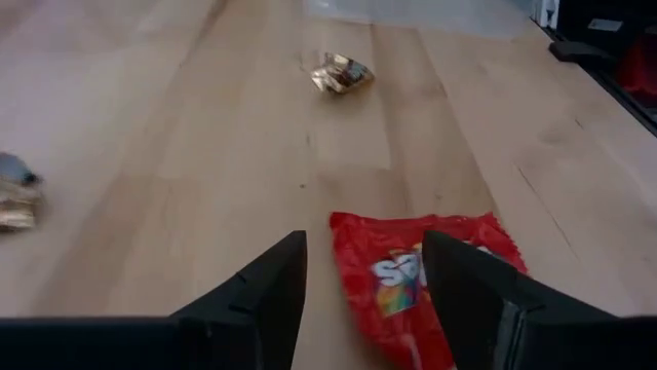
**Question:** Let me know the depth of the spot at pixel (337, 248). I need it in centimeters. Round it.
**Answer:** Its depth is about 14 cm.

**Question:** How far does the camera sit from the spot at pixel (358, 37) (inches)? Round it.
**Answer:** About 11 in.

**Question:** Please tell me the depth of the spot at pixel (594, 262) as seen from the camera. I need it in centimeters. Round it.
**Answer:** Looks like 15 cm.

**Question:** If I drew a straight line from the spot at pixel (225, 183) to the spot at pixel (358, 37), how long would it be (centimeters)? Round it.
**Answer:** Straight line: 19 cm.

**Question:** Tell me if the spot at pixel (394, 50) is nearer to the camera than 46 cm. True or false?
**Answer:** True

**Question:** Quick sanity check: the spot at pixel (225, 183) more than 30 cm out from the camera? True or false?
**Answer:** False

